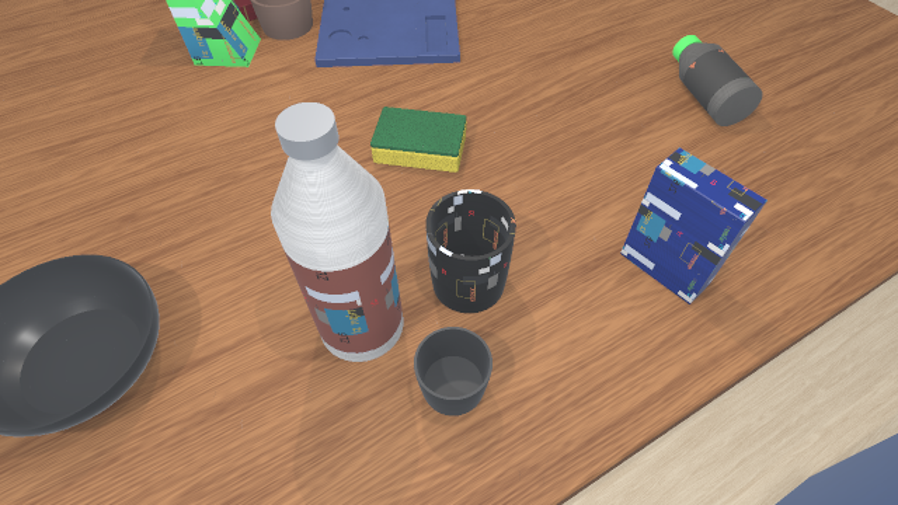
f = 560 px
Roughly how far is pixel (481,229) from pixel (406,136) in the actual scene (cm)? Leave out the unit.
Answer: 14.3
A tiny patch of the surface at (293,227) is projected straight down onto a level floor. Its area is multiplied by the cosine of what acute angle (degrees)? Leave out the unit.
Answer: 63
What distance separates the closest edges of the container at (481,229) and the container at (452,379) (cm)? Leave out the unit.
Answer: 3.4
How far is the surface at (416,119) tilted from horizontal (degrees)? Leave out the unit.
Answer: 0
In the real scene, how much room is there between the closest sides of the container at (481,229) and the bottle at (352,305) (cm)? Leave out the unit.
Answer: 2.9
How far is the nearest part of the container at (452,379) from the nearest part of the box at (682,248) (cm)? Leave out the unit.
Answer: 16.5
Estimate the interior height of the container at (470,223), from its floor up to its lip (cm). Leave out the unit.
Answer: 7.9
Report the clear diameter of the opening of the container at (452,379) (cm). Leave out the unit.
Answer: 5.1
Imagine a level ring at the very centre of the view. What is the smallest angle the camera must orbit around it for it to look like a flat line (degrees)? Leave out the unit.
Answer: 54
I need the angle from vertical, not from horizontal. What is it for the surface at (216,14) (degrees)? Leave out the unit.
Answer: 22
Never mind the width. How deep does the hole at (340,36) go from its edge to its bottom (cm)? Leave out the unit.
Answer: 0.3
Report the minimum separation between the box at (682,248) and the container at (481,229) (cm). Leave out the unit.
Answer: 10.5
